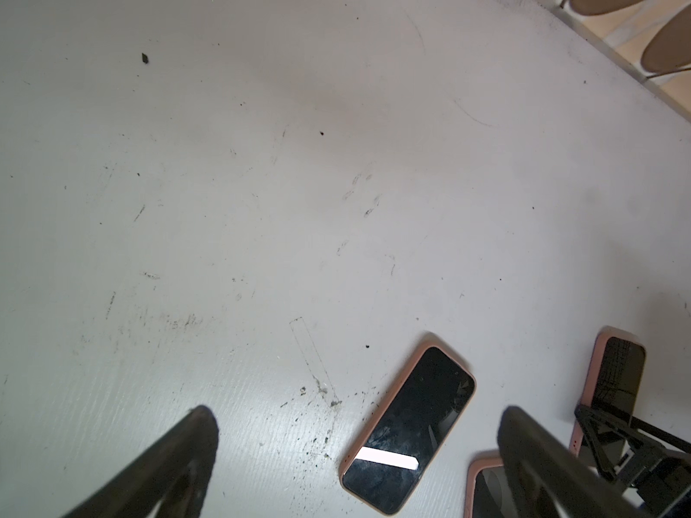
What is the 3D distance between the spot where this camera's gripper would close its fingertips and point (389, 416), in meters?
0.201

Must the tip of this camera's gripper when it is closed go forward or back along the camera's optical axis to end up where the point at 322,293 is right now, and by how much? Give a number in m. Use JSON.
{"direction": "forward", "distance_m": 0.170}

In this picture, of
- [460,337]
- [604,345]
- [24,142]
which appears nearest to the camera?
[24,142]

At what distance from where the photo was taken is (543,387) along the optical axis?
12.58 inches

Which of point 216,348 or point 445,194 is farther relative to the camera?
point 445,194

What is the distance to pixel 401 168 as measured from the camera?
0.277 meters

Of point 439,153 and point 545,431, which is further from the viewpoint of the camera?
point 439,153

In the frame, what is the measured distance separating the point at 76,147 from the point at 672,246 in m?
0.653

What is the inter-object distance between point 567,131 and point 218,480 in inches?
19.11

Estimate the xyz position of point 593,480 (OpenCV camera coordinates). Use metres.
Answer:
(0.055, 0.046, 0.061)

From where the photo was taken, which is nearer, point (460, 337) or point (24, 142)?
point (24, 142)

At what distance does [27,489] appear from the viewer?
0.220 m

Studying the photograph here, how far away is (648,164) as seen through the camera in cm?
35.1

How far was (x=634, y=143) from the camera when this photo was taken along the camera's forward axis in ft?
1.130

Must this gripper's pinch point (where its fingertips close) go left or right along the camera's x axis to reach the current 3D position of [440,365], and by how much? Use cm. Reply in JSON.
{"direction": "right", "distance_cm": 9.0}

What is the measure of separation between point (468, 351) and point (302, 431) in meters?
0.181

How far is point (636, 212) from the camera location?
34.8 centimetres

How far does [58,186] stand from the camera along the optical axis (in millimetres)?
220

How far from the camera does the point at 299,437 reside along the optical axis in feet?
0.861

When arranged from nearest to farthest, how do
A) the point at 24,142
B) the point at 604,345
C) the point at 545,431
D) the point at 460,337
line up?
the point at 545,431
the point at 24,142
the point at 460,337
the point at 604,345

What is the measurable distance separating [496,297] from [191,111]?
329mm

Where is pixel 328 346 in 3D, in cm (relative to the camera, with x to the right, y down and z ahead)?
(-1.5, 7.5, 26.6)

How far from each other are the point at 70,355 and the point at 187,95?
0.205 meters

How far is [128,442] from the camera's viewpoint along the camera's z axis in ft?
0.765

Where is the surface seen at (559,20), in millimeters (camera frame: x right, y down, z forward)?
(244, -254, 317)

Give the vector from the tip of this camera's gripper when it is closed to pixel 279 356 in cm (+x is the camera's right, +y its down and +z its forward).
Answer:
(-6.1, 2.9, 16.3)

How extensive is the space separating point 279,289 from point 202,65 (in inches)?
7.13
